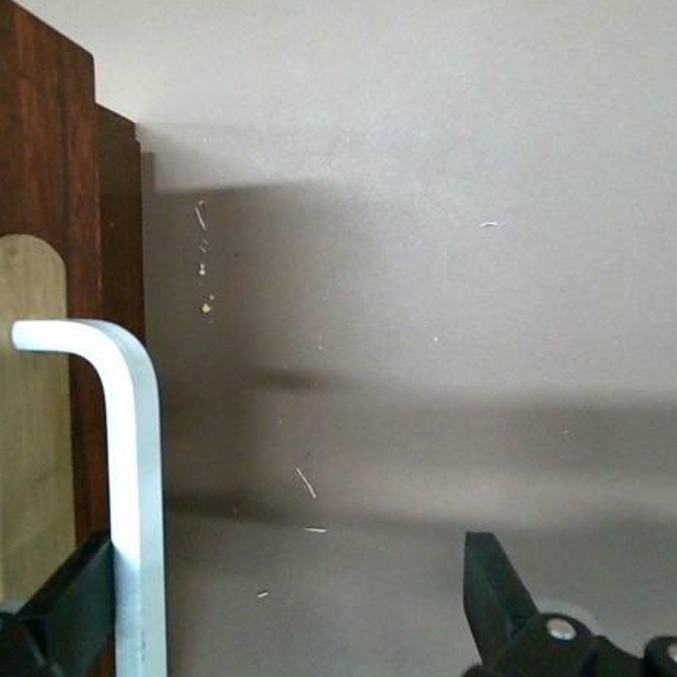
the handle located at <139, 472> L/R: Left
